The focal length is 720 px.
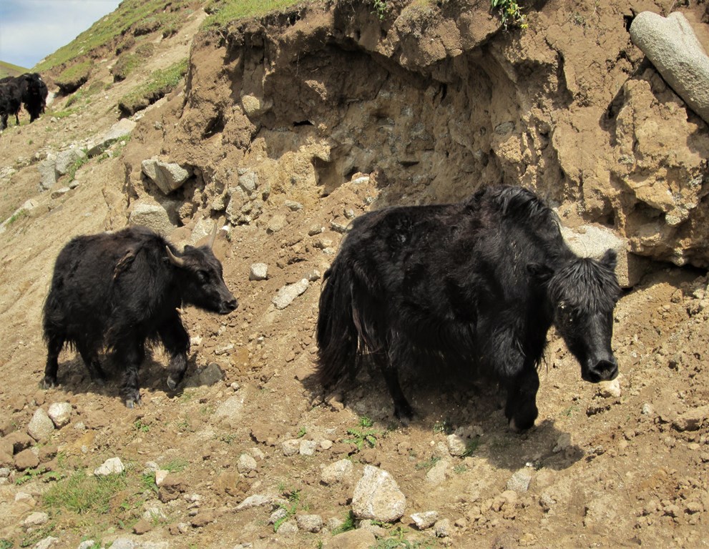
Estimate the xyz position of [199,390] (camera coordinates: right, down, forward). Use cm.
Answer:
(-163, 123, 755)

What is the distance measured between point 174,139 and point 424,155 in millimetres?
4426

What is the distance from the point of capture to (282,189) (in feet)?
32.2

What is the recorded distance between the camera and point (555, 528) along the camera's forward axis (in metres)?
4.48

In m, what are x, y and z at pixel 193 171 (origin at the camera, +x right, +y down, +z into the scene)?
(-2.49, -1.60, 11.10)

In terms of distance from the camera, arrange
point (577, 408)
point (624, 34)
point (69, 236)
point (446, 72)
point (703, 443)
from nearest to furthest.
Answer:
point (703, 443), point (577, 408), point (624, 34), point (446, 72), point (69, 236)

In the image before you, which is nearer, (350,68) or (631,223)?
(631,223)

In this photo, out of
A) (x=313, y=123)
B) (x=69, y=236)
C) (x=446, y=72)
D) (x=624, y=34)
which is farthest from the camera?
(x=69, y=236)

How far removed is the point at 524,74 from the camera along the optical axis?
719 cm

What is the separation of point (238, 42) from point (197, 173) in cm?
205

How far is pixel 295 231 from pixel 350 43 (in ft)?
8.27

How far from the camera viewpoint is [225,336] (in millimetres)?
8336

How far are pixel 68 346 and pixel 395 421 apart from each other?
4.97m

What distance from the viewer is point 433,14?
755cm

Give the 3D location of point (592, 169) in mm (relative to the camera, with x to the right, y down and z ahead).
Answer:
(2144, -953, 6469)

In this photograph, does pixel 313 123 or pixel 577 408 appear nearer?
pixel 577 408

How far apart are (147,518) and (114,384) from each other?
292cm

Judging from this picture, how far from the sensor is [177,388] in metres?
7.80

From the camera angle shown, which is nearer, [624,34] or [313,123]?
[624,34]

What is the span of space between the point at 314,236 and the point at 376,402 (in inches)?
114

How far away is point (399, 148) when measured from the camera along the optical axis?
9172 millimetres

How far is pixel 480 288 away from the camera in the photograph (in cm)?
565

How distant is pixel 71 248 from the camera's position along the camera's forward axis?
8.65m
